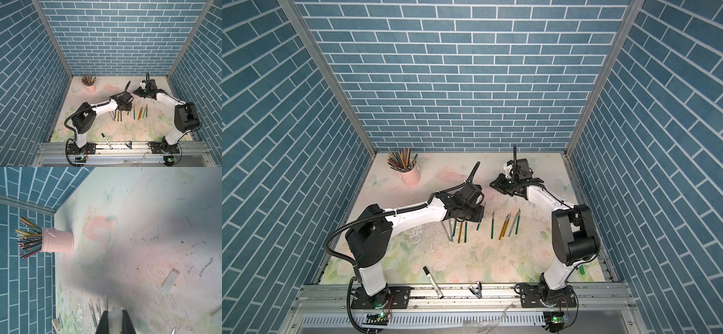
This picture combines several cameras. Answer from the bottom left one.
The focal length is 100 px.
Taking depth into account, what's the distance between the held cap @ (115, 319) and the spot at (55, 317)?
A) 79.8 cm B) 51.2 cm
A
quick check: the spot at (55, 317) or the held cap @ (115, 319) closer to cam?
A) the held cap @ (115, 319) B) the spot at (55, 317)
A
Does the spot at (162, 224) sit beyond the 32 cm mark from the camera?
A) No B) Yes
A
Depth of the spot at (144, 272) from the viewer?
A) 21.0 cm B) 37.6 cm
A
